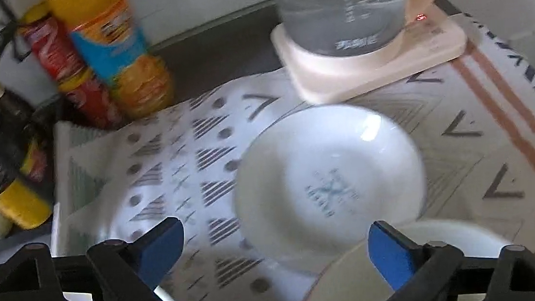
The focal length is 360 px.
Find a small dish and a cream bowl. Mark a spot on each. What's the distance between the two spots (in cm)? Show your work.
Small dish: pixel (329, 176), depth ≈ 36.1 cm
Cream bowl: pixel (347, 293), depth ≈ 20.5 cm
Difference across the image ≈ 5.7 cm
Depth difference = 36.1 − 20.5 = 15.6 cm
Straight-line distance = √(difference across the image² + depth difference²) = √(5.7² + 15.6²) = 16.6 cm
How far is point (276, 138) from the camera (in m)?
0.378
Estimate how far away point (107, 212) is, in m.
0.402
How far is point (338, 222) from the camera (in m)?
0.331
